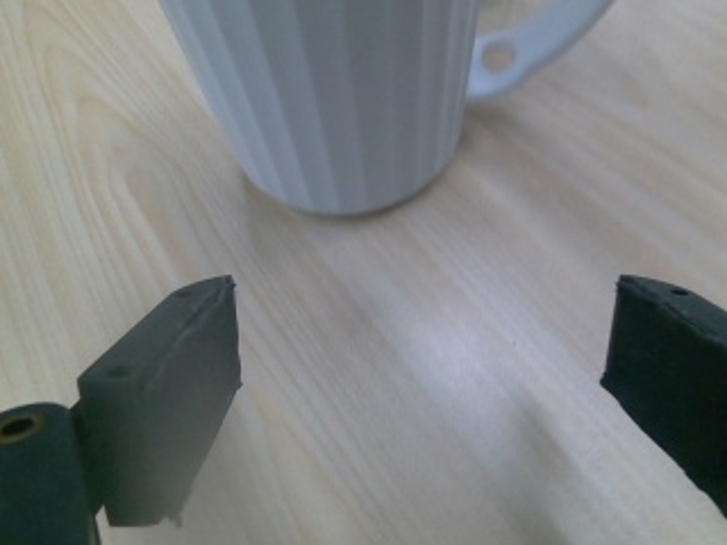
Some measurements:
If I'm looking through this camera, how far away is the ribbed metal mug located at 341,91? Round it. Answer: 11 cm, roughly.
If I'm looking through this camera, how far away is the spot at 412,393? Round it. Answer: 14 cm, roughly.
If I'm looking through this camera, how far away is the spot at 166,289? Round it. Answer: 16 cm, roughly.
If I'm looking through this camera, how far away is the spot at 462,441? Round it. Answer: 13 cm, roughly.
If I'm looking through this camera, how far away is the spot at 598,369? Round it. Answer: 13 cm, roughly.
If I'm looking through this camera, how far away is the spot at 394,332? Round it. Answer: 14 cm, roughly.
